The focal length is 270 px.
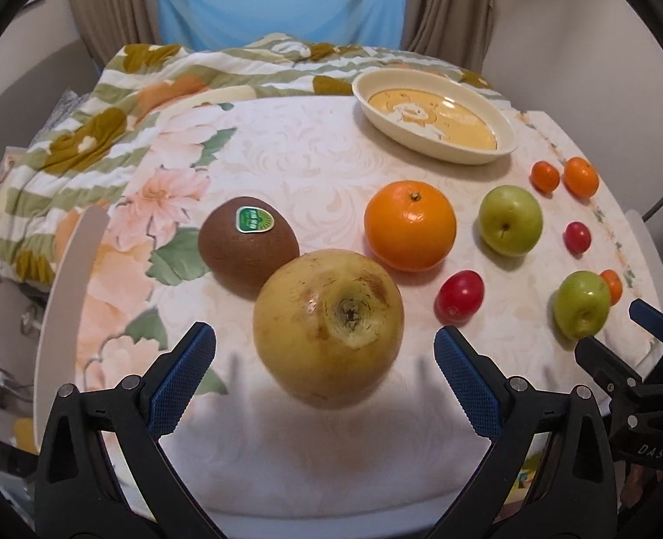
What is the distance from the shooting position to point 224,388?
0.436ft

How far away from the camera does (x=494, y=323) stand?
0.158m

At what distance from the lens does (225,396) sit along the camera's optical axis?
5.15 inches

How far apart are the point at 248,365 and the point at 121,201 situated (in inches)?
7.46

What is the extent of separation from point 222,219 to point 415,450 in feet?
0.548

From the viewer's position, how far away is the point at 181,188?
20.4cm

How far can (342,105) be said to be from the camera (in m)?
0.279

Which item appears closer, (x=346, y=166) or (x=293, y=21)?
(x=346, y=166)

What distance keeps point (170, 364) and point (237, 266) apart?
0.071 meters

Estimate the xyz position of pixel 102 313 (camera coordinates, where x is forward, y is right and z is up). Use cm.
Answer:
(14.2, -16.6, -3.7)

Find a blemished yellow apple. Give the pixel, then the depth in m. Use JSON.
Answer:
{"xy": [328, 324], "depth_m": 0.096}

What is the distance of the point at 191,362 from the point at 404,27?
1612 mm

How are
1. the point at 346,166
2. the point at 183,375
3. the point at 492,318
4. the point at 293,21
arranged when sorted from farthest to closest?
the point at 293,21 > the point at 346,166 > the point at 492,318 > the point at 183,375

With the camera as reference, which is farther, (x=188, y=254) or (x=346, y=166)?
(x=346, y=166)

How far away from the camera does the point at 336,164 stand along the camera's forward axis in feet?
0.727

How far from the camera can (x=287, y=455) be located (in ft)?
0.385

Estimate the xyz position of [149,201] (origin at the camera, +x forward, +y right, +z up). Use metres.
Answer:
(0.195, -0.162, 0.057)

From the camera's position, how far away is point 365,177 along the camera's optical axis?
0.707 ft
